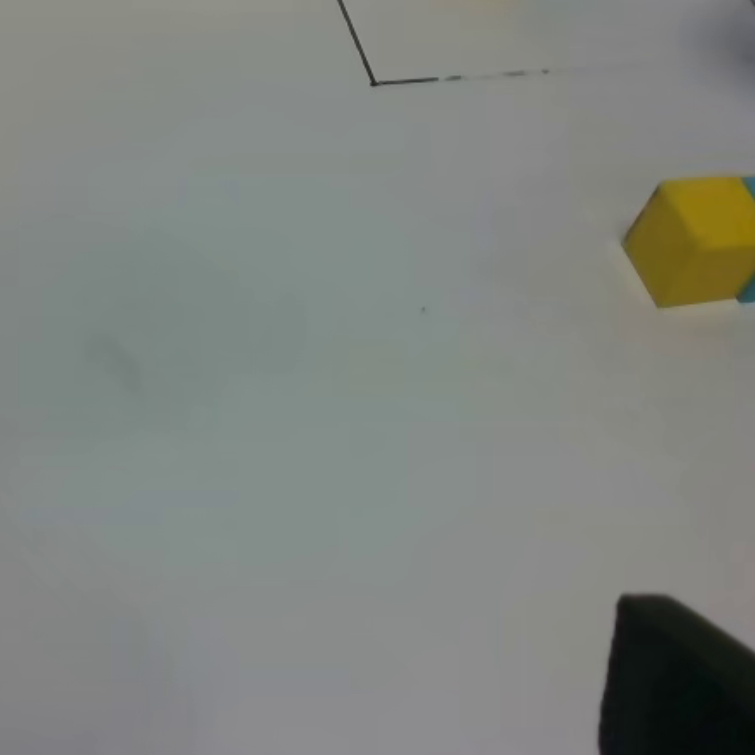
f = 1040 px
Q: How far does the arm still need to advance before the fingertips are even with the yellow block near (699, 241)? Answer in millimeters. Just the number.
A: 318
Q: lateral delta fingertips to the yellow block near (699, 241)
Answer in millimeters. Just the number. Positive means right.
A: 184
